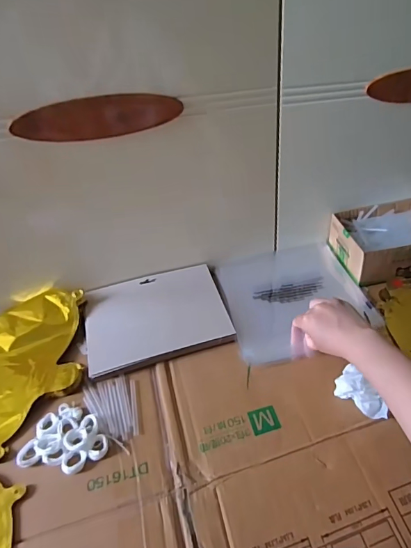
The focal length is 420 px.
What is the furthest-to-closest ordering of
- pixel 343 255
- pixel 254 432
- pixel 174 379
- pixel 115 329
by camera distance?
pixel 343 255 > pixel 115 329 > pixel 174 379 > pixel 254 432

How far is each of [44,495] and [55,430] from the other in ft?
0.234

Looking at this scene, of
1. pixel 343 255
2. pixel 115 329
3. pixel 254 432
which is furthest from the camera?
pixel 343 255

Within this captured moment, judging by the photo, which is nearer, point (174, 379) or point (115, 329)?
point (174, 379)

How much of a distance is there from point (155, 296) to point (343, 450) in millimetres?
355

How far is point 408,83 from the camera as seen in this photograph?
575mm

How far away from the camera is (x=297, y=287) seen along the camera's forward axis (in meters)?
0.668

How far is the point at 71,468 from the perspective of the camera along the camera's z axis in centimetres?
49.1

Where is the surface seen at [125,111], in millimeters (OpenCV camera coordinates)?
(-87, -193, 525)

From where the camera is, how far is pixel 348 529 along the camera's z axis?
0.406 meters

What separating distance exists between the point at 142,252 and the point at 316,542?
0.489 m

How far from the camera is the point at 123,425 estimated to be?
1.721 ft

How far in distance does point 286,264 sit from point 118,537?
1.528 ft

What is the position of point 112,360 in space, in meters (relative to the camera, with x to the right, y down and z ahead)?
(-0.118, 0.118, 0.597)

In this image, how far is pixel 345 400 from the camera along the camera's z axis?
50.7 cm

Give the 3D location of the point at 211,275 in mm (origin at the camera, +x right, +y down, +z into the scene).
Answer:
(18, 3, 701)

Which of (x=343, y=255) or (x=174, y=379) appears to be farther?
(x=343, y=255)

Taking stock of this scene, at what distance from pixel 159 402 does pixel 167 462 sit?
0.081m

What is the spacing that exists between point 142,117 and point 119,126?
0.097 feet

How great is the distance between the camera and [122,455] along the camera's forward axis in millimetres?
499

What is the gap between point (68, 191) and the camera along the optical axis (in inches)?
25.84

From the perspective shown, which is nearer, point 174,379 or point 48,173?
point 174,379

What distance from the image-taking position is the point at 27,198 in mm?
629
